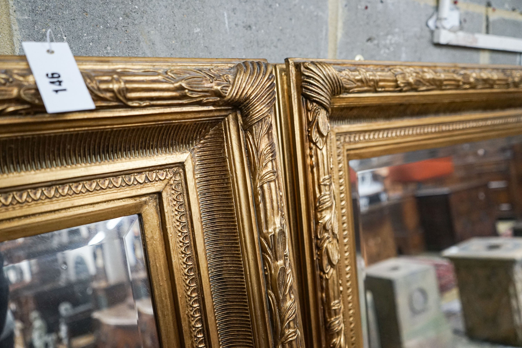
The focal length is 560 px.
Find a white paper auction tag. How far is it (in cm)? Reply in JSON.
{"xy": [58, 77], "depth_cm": 50.2}
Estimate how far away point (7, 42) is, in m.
0.584
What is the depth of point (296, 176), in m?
0.677
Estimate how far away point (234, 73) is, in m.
0.596
